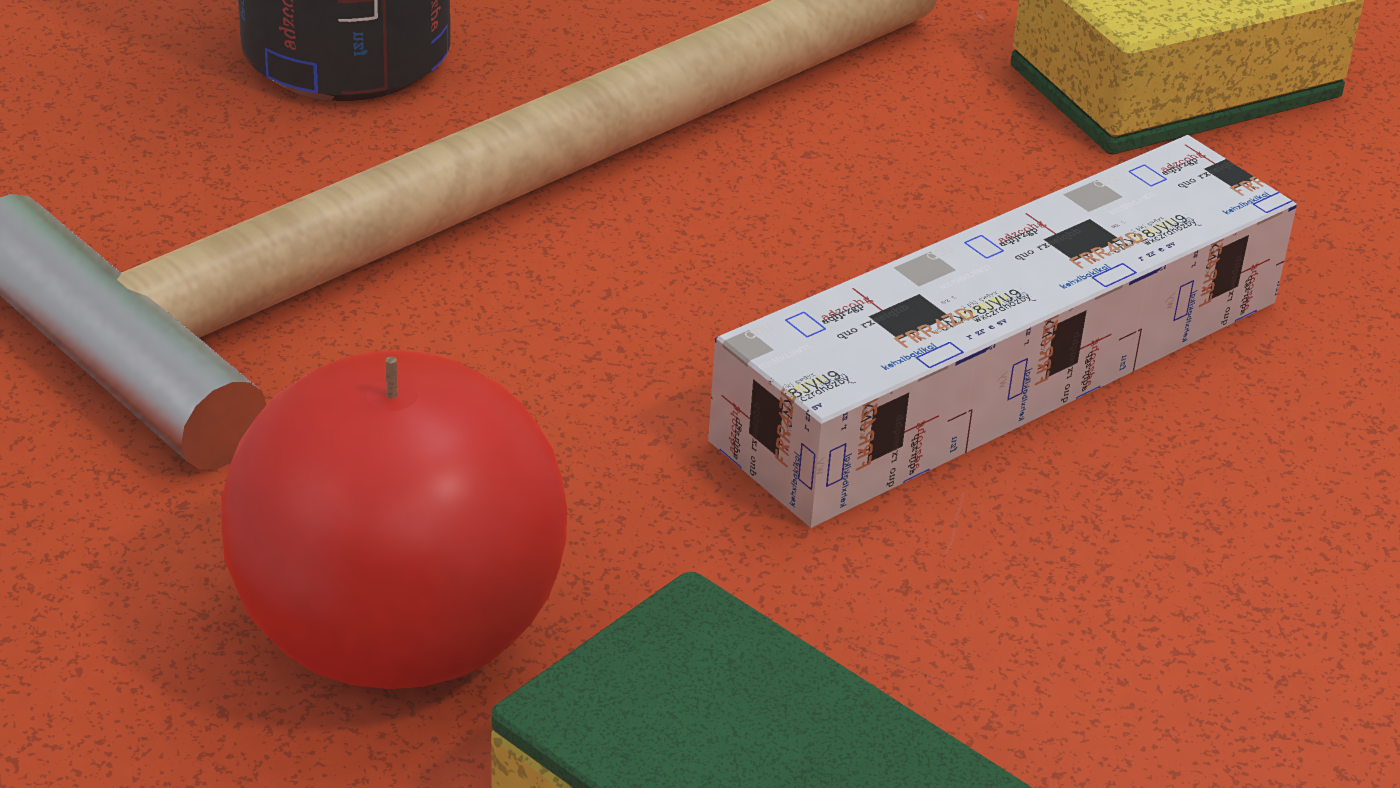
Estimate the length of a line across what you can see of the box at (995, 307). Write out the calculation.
True span ~ 5.6 cm
Edge pixels: (959, 233), (1046, 413)
Span in pixels = sqrt((1046 - 959)**2 + (413 - 233)**2) = 200 px
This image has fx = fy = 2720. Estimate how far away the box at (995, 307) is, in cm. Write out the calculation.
Depth = focal length * true span / span in pixels = 2720 * 5.6 / 200 = 76.2 cm
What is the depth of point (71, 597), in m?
0.679
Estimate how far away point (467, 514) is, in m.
0.616
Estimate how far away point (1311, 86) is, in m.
0.887
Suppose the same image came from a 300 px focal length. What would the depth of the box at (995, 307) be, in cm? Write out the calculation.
Depth = focal length * true span / span in pixels = 300 * 5.6 / 200 = 8.4 cm
